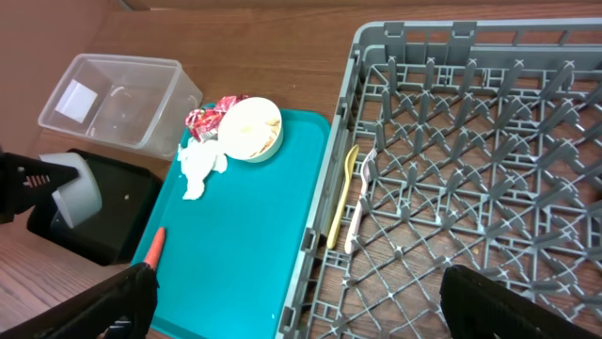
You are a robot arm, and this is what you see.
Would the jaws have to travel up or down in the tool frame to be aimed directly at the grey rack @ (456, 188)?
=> Shift down.
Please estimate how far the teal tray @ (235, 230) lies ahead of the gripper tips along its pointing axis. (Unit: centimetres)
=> Looks like 35.3 cm.
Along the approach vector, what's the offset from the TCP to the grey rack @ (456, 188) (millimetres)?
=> Around 302 mm forward.
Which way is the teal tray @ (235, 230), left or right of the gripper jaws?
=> Left for the teal tray @ (235, 230).
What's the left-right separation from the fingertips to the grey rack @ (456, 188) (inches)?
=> That's 8.6 in right.
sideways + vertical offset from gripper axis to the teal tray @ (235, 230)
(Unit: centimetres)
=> Move 10.9 cm left and 23.9 cm down.
